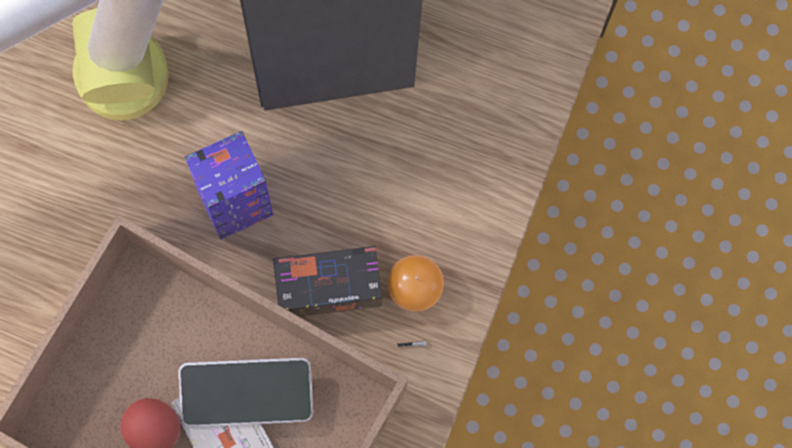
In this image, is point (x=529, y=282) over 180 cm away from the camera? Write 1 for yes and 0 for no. 1
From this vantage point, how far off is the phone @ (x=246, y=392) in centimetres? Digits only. 242
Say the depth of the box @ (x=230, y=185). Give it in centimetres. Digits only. 232
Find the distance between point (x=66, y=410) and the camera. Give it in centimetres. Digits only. 246
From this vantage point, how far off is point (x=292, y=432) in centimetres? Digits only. 246
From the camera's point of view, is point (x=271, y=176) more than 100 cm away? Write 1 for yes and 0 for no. 1
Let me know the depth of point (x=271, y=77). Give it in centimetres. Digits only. 239
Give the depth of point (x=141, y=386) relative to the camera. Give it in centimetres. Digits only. 247
